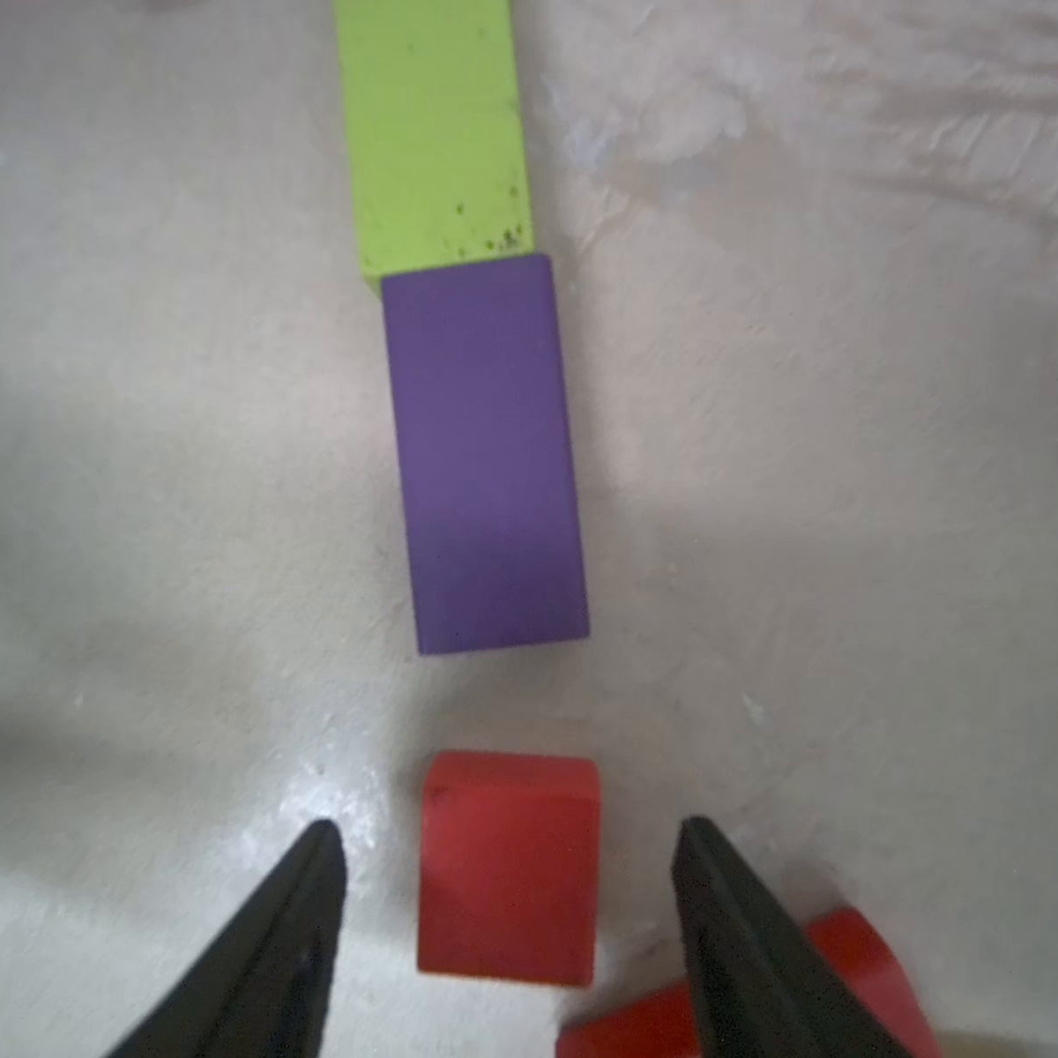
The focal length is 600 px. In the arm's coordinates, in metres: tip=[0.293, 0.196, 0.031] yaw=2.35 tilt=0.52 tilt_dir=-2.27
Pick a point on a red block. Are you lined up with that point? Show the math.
Red block: pixel (508, 870)
Where the gripper would land: (514, 853)
Error right in the picture ~ -0.001 m
Error up in the picture ~ -0.004 m
Picture right, in the arm's axes = (cos(yaw), sin(yaw)) = (cos(2.35), sin(2.35)) = (-0.703, 0.711)
Picture up, in the arm's axes = (-sin(yaw), cos(yaw)) = (-0.711, -0.703)
Move = error right * picture right + error up * picture up = -0.001 * (-0.703, 0.711) + (-0.004) * (-0.711, -0.703) = (0.004, 0.002) m
New position = tip + move = (0.293, 0.196) + (0.004, 0.002) = (0.297, 0.198) m
Length of the move = sqrt(0.004**2 + 0.002**2) = 0.004 m
Lined up (within 0.02 m)? 0.004 < 0.02, so yes
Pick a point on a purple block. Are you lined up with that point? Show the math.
Purple block: pixel (483, 450)
Where the gripper would land: (514, 853)
Error right in the picture ~ -0.005 m
Error up in the picture ~ 0.062 m
Picture right, in the arm's axes = (cos(yaw), sin(yaw)) = (cos(2.35), sin(2.35)) = (-0.703, 0.711)
Picture up, in the arm's axes = (-sin(yaw), cos(yaw)) = (-0.711, -0.703)
Move = error right * picture right + error up * picture up = -0.005 * (-0.703, 0.711) + 0.062 * (-0.711, -0.703) = (-0.041, -0.047) m
New position = tip + move = (0.293, 0.196) + (-0.041, -0.047) = (0.252, 0.149) m
Length of the move = sqrt((-0.041)**2 + (-0.047)**2) = 0.062 m
Lined up (within 0.02 m)? 0.062 >= 0.02, so no
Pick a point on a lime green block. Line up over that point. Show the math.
Lime green block: pixel (433, 137)
Where the gripper would land: (514, 853)
Error right in the picture ~ -0.013 m
Error up in the picture ~ 0.112 m
Picture right, in the arm's axes = (cos(yaw), sin(yaw)) = (cos(2.35), sin(2.35)) = (-0.703, 0.711)
Picture up, in the arm's axes = (-sin(yaw), cos(yaw)) = (-0.711, -0.703)
Move = error right * picture right + error up * picture up = -0.013 * (-0.703, 0.711) + 0.112 * (-0.711, -0.703) = (-0.070, -0.088) m
New position = tip + move = (0.293, 0.196) + (-0.070, -0.088) = (0.223, 0.108) m
Length of the move = sqrt((-0.070)**2 + (-0.088)**2) = 0.112 m
Already lined up (within 0.02 m)? 0.112 >= 0.02, so no
